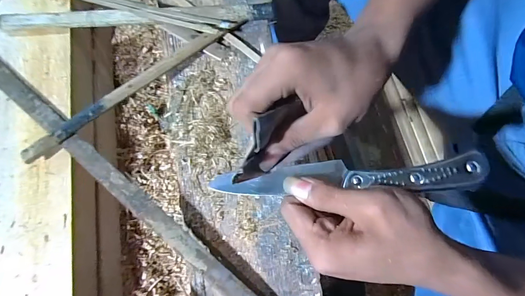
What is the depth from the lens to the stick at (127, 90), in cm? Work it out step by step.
Opposite edges: (26, 164), (241, 21)
Physical size parallel to the image plane ≈ 27.6 cm
Size in pixels = √((241 − 26)² + (164 − 21)²) = 258 px
Focal length ≈ 280 px
Distance from the camera = focal length × physical size / size in pixels = 280 × 27.6 / 258 = 30.0 cm
